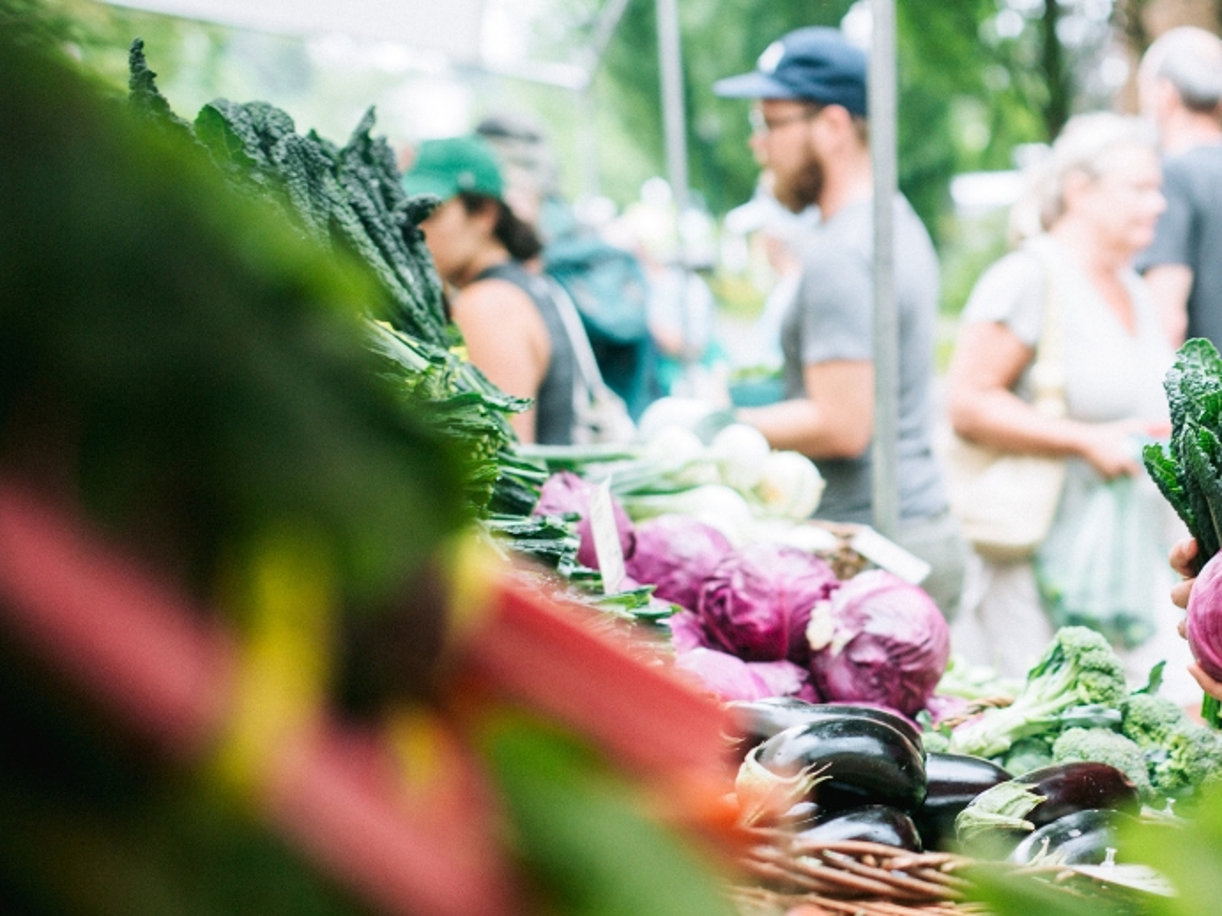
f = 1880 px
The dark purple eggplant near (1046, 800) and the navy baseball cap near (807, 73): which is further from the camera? navy baseball cap
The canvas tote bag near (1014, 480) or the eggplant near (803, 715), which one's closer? eggplant
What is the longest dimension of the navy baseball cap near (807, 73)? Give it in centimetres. 22.4
